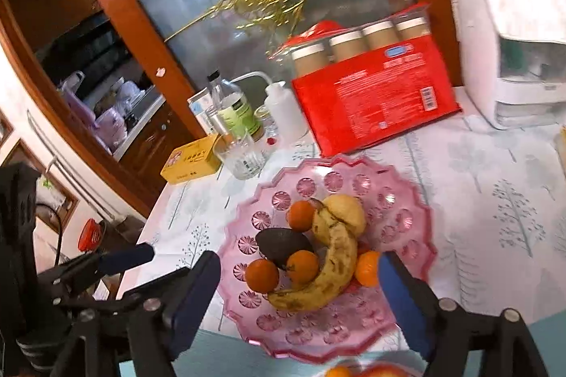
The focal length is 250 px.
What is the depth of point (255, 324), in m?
0.250
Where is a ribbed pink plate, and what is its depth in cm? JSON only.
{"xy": [355, 320], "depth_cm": 23.7}
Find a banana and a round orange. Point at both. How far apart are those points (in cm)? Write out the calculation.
Banana: pixel (337, 271), depth ~ 25.1 cm
Round orange: pixel (260, 275), depth ~ 28.5 cm
Difference in the image plane ~ 8.9 cm
Depth difference = 28.5 - 25.1 = 3.4 cm
Distance = sqrt(difference in the image plane**2 + depth difference**2) = sqrt(8.9**2 + 3.4**2) = 9.5 cm
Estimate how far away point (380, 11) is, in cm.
42.0
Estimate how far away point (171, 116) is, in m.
1.514
